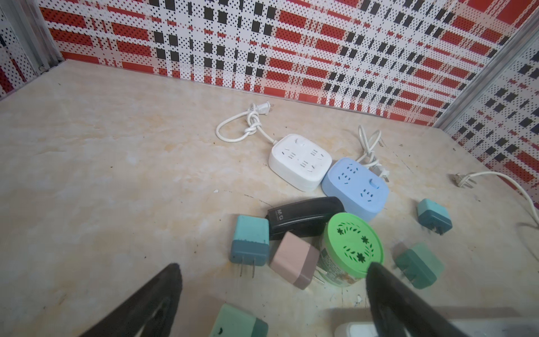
(1) To pan the camera from the teal plug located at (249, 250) toward the green lid, which way should it turn, left or right?
Solution: right
(2) Would a small rightward step of the gripper, as seen by the wrist camera, shrink its side-to-side gap to the green lid?
Solution: yes
